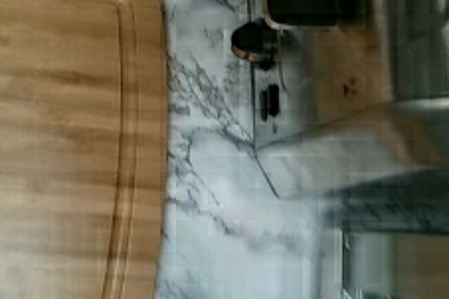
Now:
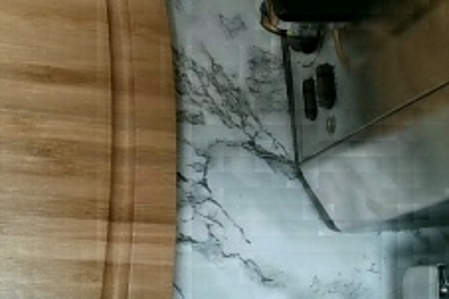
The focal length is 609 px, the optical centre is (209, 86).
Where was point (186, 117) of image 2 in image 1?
[176, 109]
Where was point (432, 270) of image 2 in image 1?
[337, 233]
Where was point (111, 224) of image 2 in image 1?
[119, 189]
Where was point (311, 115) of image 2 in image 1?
[264, 118]
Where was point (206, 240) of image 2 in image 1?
[187, 201]
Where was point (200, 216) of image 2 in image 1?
[183, 183]
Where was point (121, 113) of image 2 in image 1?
[128, 108]
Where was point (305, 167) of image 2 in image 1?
[259, 153]
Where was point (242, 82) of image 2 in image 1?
[219, 82]
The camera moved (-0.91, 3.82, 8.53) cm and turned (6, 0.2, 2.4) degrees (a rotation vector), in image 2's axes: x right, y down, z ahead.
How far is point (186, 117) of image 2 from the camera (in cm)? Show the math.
Same point in image 1: (176, 109)
Lens distortion: small
Corrected for the turn = (176, 109) rotated by (-6, -0.2, -2.4) degrees = (176, 175)
Parallax in y = 175 − 117 = 58 px
Pixels from centre = 175 − 86 = 89 px
Depth = (focal length × move down − pixels from centre × move ahead) ÷ parallax = (609 × 3.82 − 89 × 8.53) ÷ 58 = (2326.38 − 759.17) ÷ 58 = 1567.21 ÷ 58 = 27.0 cm
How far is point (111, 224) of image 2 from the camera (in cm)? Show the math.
Same point in image 1: (119, 189)
Lens distortion: small
Corrected for the turn = (119, 189) rotated by (-6, -0.2, -2.4) degrees = (120, 260)
Parallax in y = 260 − 224 = 36 px
Pixels from centre = 260 − 86 = 174 px
Depth = (focal length × move down − pixels from centre × move ahead) ÷ parallax = (609 × 3.82 − 174 × 8.53) ÷ 36 = (2326.38 − 1484.22) ÷ 36 = 842.16 ÷ 36 = 23.4 cm
